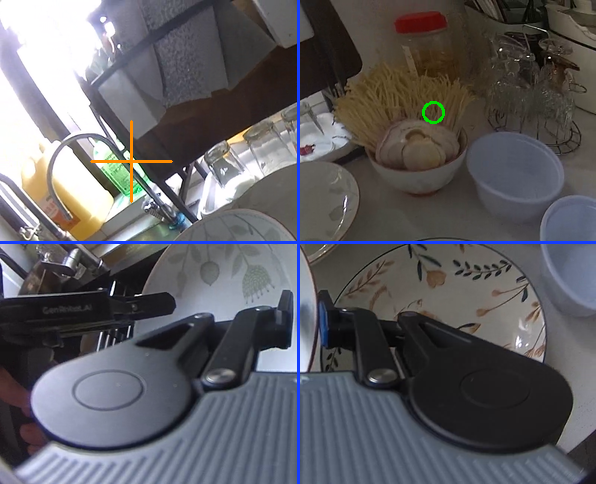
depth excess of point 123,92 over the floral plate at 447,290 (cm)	4.2
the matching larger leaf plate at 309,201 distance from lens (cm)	36.8
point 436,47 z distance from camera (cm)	32.8
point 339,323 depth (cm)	9.3
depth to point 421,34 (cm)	31.8
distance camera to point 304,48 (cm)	33.6
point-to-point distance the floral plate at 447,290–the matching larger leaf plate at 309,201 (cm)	21.5
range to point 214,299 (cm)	19.5
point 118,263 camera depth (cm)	50.7
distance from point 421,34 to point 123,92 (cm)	42.9
